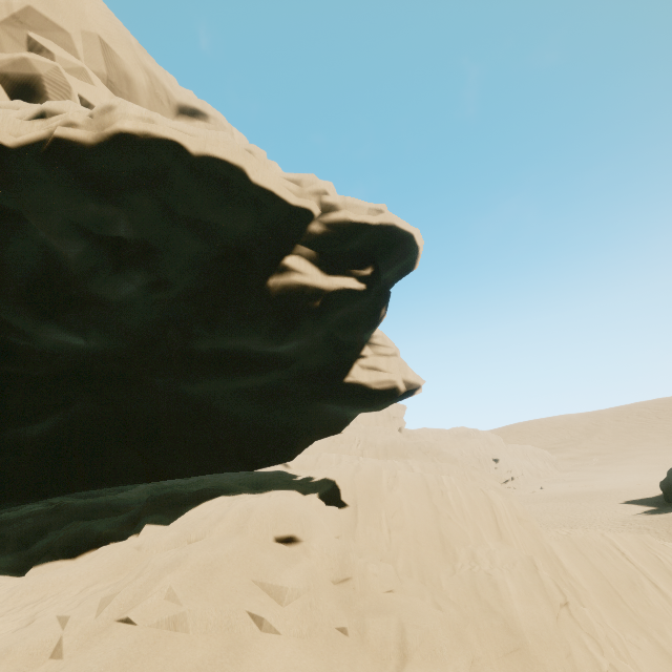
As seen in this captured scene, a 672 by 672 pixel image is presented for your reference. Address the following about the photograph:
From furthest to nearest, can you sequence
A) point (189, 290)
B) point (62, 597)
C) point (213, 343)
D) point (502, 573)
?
1. point (502, 573)
2. point (213, 343)
3. point (189, 290)
4. point (62, 597)

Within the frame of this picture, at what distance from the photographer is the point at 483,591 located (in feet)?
30.2

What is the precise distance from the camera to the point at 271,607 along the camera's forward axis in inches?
194

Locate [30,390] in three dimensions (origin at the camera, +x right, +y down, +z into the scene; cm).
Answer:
(-774, 137, 852)

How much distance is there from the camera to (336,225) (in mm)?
8961

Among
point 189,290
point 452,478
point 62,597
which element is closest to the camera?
point 62,597

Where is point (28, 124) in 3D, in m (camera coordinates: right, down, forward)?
(-5.84, -4.02, 6.39)

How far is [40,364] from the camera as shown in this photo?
29.0 ft

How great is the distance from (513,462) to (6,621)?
276ft

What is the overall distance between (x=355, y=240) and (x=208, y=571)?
7.93m

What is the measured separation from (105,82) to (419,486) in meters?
29.2

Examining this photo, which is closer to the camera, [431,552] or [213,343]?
[213,343]

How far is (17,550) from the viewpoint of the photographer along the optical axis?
30.9 feet

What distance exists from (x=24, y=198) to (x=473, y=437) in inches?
3242

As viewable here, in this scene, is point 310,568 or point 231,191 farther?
point 231,191

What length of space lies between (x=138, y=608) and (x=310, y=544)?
3485 millimetres

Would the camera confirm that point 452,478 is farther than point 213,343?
Yes

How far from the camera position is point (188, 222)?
25.2 ft

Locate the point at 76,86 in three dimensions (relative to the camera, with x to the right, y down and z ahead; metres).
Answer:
(-14.08, -13.51, 18.20)

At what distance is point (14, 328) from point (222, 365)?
4810 mm

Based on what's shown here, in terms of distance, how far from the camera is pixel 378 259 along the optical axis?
9789 mm

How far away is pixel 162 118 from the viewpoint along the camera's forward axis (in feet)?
22.1

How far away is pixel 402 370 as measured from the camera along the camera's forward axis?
1115 centimetres
